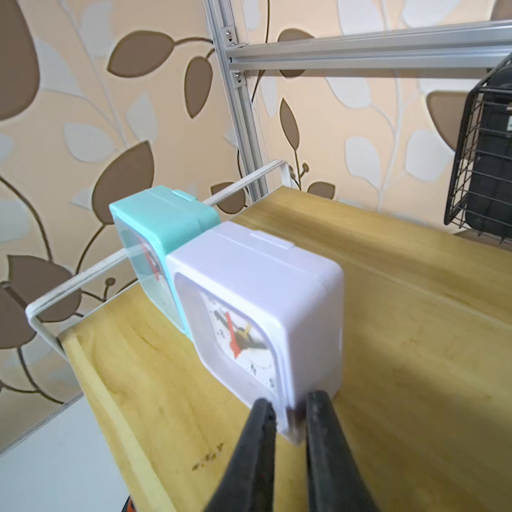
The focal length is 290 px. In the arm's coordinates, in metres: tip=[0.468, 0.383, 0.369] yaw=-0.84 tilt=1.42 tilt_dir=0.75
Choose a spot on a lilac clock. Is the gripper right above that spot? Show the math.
Lilac clock: pixel (268, 283)
Spot straight below the gripper: (287, 414)
Error right in the image ≈ 0.000 m
Error up in the image ≈ 0.018 m
Image right, in the arm's axes = (cos(yaw), sin(yaw)) = (cos(-0.84), sin(-0.84)) = (0.667, -0.745)
Image up, in the arm's axes = (-sin(yaw), cos(yaw)) = (0.745, 0.667)
Move = error right × image right + error up × image up = 0.000 × (0.667, -0.745) + 0.018 × (0.745, 0.667) = (0.013, 0.012) m
New position = tip + move = (0.468, 0.383) + (0.013, 0.012) = (0.481, 0.395) m
Distance to move = √(0.013² + 0.012²) = 0.018 m
Lined up (within 0.02 m)? 0.018 < 0.02, so yes
